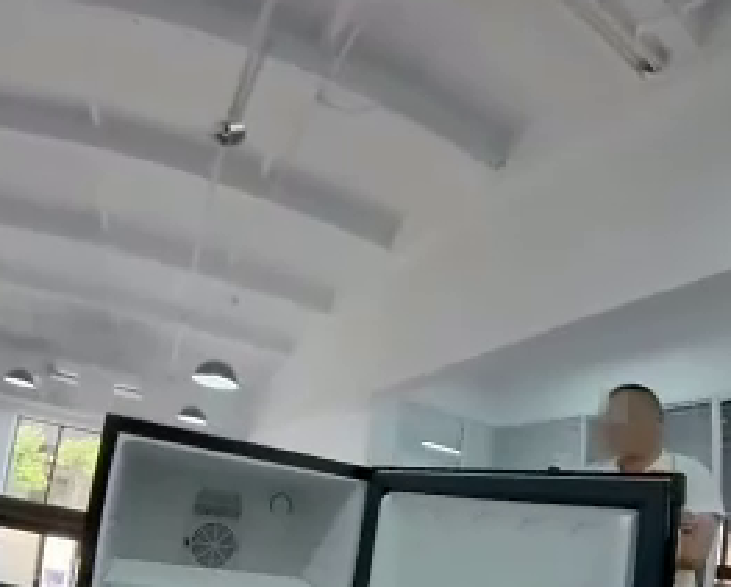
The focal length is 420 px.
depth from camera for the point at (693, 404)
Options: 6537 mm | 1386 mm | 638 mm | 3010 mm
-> 3010 mm
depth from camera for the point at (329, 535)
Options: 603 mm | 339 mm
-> 603 mm
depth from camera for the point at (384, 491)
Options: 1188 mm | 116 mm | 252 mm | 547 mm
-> 547 mm
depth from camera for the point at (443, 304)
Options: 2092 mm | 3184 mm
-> 3184 mm
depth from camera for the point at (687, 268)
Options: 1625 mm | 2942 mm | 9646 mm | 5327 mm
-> 1625 mm
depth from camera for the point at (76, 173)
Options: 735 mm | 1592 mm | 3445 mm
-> 3445 mm
